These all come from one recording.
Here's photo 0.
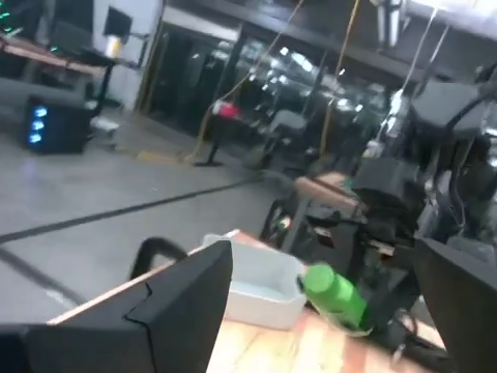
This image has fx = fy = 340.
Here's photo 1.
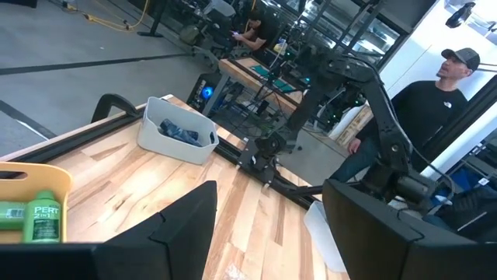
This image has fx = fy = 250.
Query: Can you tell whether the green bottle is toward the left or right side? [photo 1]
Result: Left
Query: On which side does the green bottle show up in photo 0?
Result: Right
